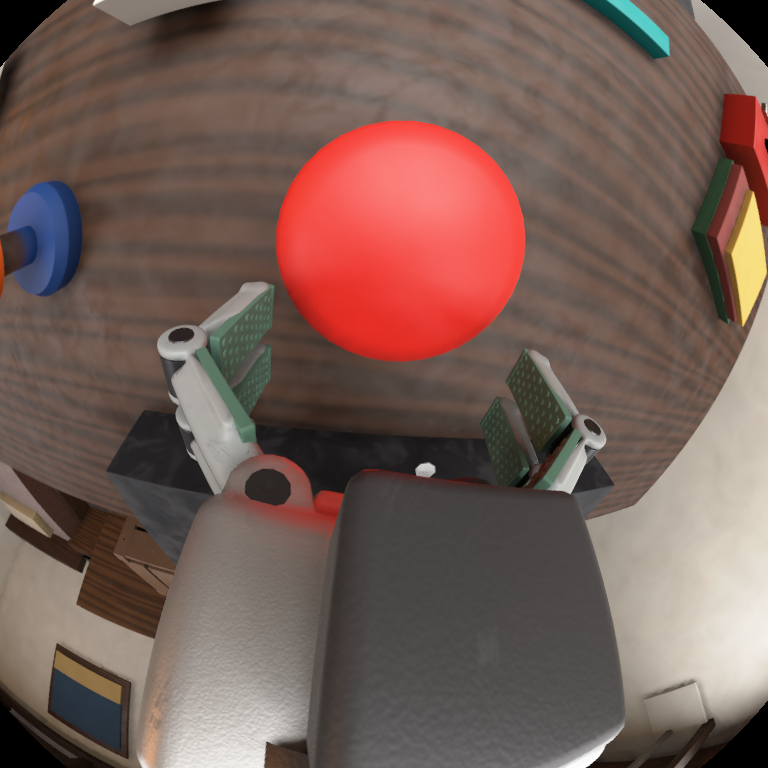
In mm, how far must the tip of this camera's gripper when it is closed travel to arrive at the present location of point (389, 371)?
122

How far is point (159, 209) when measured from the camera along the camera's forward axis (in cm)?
15.2

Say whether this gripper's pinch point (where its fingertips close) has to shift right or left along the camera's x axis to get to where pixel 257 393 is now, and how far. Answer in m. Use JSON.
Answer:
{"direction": "left", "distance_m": 0.060}

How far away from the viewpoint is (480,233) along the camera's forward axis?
10.0cm

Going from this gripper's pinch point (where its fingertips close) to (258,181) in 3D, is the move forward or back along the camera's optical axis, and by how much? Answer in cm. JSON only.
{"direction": "forward", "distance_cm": 2.3}

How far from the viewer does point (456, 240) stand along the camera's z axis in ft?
0.331

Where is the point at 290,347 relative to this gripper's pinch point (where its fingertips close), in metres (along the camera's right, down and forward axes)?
(-0.079, -0.020, 0.098)

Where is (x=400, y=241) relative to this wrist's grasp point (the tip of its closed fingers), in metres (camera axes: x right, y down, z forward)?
(0.002, -0.041, -0.036)

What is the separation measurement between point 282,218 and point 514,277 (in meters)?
0.098

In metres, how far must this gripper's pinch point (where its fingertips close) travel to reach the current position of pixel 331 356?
0.118

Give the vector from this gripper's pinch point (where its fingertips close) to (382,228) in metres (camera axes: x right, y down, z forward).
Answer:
(-0.004, -0.045, -0.040)

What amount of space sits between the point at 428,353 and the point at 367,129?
0.318 ft

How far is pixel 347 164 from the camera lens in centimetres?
8.2

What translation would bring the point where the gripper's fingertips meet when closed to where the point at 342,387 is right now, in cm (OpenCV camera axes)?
(-4.0, 1.3, 12.6)

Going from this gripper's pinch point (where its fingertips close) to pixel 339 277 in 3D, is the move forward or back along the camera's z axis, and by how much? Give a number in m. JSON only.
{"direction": "back", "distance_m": 0.031}

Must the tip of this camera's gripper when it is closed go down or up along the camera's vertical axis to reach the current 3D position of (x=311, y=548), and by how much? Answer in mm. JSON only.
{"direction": "down", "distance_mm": 35}

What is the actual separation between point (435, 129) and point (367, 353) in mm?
97

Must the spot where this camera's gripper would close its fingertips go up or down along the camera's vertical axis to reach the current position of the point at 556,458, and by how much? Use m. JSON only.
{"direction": "down", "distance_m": 0.031}

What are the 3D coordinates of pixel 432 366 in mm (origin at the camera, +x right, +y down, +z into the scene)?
(42, -15, 259)

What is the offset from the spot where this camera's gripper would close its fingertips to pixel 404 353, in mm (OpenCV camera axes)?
(5, -3, -6)
